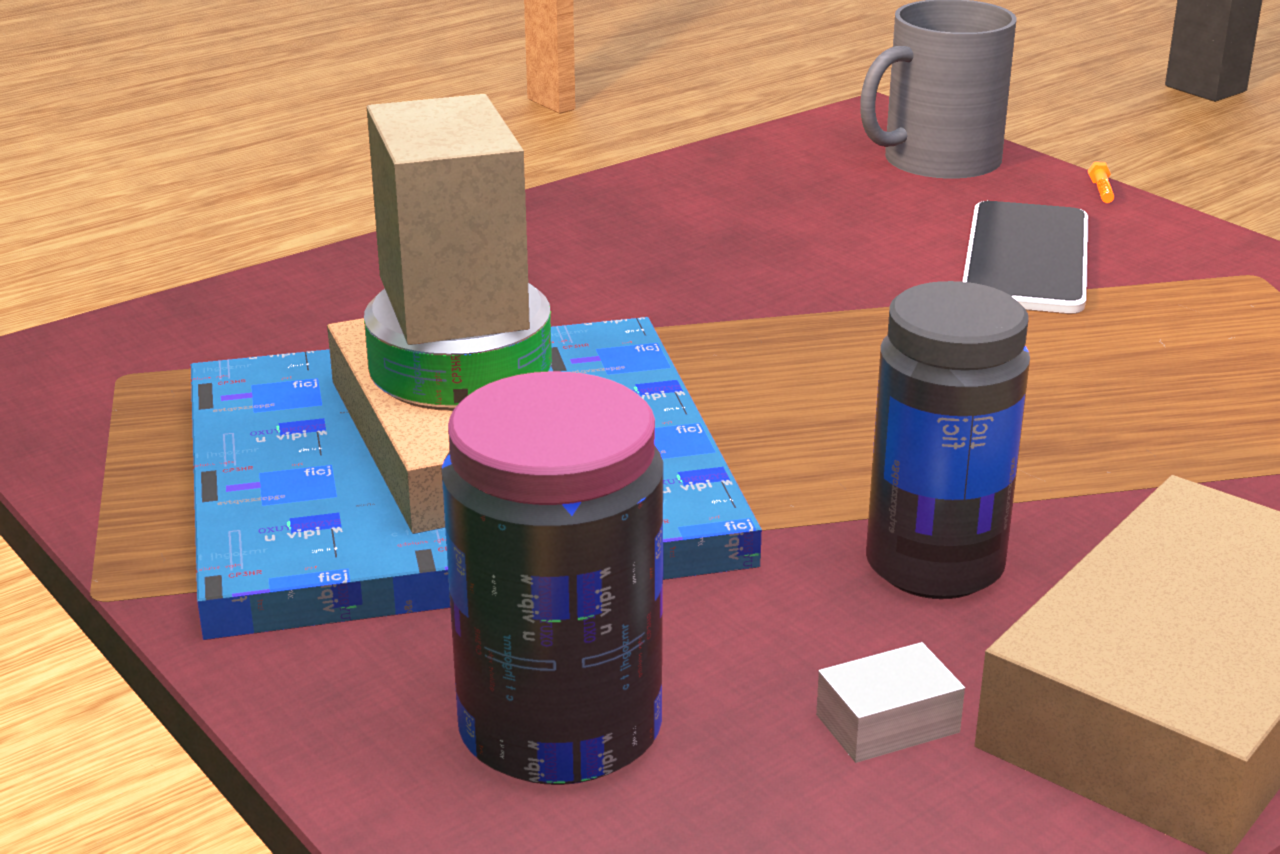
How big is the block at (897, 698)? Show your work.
True span ≈ 5.4 cm
Opposite edges: (822, 720), (958, 682)
Span in the image = √((958 − 822)² + (720 − 682)²) = 141 px
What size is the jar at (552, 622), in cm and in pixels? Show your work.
True span ≈ 15.1 cm
Opposite edges: (552, 372), (552, 784)
Span in the image = 784 − 372 = 412 px
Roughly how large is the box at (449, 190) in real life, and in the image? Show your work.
True span ≈ 10.9 cm
Opposite edges: (442, 98), (461, 337)
Span in the image = √((461 − 442)² + (337 − 98)²) = 240 px
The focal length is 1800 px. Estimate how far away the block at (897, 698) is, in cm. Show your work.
Depth = focal length × true span / span in the image = 1800 × 5.4 / 141 = 68.9 cm
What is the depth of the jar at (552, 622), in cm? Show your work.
Depth = focal length × true span / span in the image = 1800 × 15.1 / 412 = 66.0 cm
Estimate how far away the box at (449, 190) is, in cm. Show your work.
Depth = focal length × true span / span in the image = 1800 × 10.9 / 240 = 81.8 cm
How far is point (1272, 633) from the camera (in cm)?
67.4
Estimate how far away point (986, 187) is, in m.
1.186
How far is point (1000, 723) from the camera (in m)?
0.675
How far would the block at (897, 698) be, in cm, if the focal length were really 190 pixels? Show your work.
Depth = focal length × true span / span in the image = 190 × 5.4 / 141 = 7.3 cm
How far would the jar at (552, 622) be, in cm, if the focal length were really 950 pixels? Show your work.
Depth = focal length × true span / span in the image = 950 × 15.1 / 412 = 34.8 cm
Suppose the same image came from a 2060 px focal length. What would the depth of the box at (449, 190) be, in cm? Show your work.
Depth = focal length × true span / span in the image = 2060 × 10.9 / 240 = 93.6 cm
